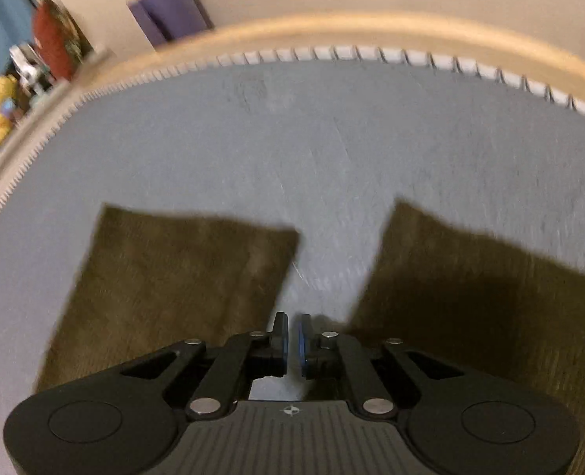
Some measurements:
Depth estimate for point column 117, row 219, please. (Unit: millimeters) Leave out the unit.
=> 298
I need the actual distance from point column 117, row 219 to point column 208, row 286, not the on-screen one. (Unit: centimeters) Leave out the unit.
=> 17.5
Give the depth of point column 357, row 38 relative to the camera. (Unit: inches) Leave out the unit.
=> 12.4
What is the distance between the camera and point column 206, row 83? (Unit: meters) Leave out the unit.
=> 0.431
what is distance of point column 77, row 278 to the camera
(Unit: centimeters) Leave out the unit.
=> 27.5
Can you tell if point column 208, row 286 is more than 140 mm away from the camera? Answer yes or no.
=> Yes.
